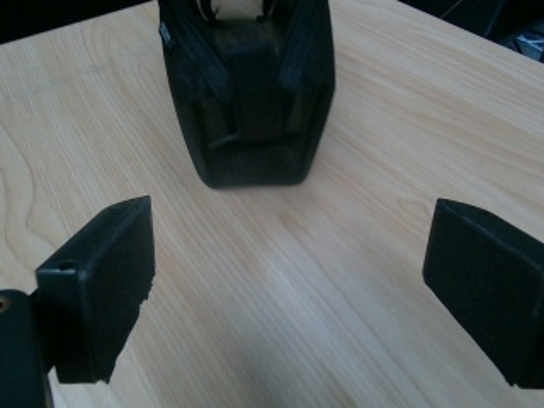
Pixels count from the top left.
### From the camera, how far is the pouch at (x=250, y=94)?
I'd estimate 6.0 in.

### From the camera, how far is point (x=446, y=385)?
I'd estimate 5.6 in.

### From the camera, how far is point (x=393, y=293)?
I'd estimate 6.5 in.

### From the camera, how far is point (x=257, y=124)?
I'd estimate 6.3 in.

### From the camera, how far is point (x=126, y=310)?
I'd estimate 3.1 in.

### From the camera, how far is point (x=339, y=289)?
I'd estimate 6.4 in.

